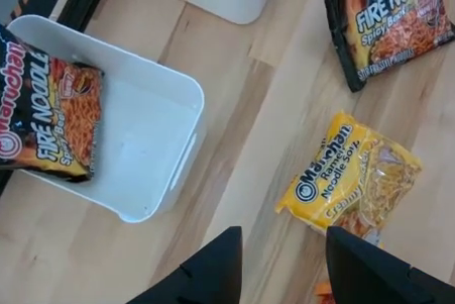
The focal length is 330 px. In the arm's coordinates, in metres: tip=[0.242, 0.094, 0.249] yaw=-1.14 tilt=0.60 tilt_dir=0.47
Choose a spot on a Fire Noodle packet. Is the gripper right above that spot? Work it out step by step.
Fire Noodle packet: at (39, 111)
Going straight down, the gripper lands at: (270, 261)
Offset right in the image ≈ -0.212 m
Offset up in the image ≈ 0.130 m
Image right, in the arm's axes = (cos(yaw), sin(yaw)) = (cos(-1.14), sin(-1.14)) = (0.418, -0.909)
Image up, in the arm's axes = (-sin(yaw), cos(yaw)) = (0.909, 0.418)
Move = offset right × image right + offset up × image up = -0.212 × (0.418, -0.909) + 0.130 × (0.909, 0.418) = (0.030, 0.247) m
Target = tip + move = (0.242, 0.094) + (0.030, 0.247) = (0.272, 0.341) m
Distance to move = √(0.030² + 0.247²) = 0.249 m
Lined up (within 0.02 m)? 0.249 ≥ 0.02, so no
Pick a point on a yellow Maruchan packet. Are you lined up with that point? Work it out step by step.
Yellow Maruchan packet: at (353, 185)
Going straight down, the gripper lands at: (270, 261)
Offset right in the image ≈ 0.083 m
Offset up in the image ≈ 0.073 m
Image right, in the arm's axes = (cos(yaw), sin(yaw)) = (cos(-1.14), sin(-1.14)) = (0.418, -0.909)
Image up, in the arm's axes = (-sin(yaw), cos(yaw)) = (0.909, 0.418)
Move = offset right × image right + offset up × image up = 0.083 × (0.418, -0.909) + 0.073 × (0.909, 0.418) = (0.101, -0.045) m
Target = tip + move = (0.242, 0.094) + (0.101, -0.045) = (0.343, 0.049) m
Distance to move = √(0.101² + (-0.045)²) = 0.111 m
Lined up (within 0.02 m)? 0.111 ≥ 0.02, so no
